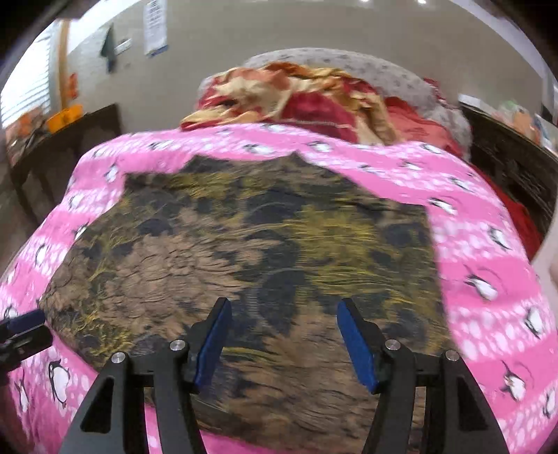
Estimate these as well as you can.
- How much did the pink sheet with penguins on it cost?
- Can't tell from the photo.
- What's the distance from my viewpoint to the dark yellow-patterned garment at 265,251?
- 8.0 inches
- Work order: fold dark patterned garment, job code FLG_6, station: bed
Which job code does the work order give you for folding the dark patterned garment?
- The job code is FLG_6.
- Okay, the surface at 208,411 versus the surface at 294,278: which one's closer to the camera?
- The surface at 208,411
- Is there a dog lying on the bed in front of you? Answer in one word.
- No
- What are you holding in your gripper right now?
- My gripper isn't holding anything; its blue-tipped fingers are open.
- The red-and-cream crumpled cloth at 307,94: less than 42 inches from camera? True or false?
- True
